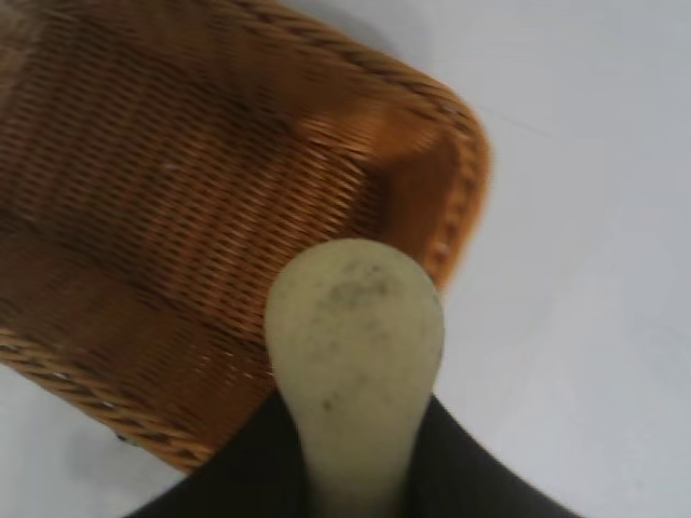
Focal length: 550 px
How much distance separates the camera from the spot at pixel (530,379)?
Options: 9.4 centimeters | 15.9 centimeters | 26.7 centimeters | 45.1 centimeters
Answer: 26.7 centimeters
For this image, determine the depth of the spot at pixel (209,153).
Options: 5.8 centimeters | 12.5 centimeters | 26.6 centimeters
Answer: 26.6 centimeters
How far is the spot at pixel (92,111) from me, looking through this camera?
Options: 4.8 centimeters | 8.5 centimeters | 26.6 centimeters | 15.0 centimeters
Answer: 26.6 centimeters
